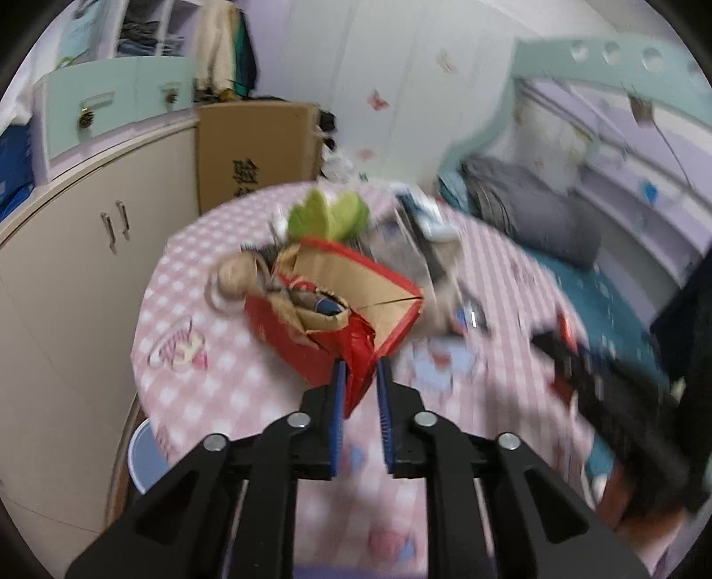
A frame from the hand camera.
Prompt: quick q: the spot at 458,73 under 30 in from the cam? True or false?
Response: false

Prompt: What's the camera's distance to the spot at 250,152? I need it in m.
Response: 0.873 m or so.

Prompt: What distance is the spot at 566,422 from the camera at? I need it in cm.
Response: Close to 18.6 cm.

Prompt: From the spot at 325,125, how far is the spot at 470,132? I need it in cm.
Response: About 91.2 cm apart.

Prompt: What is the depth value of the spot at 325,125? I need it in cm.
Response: About 128.8 cm.

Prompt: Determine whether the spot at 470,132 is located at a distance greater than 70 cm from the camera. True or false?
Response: true

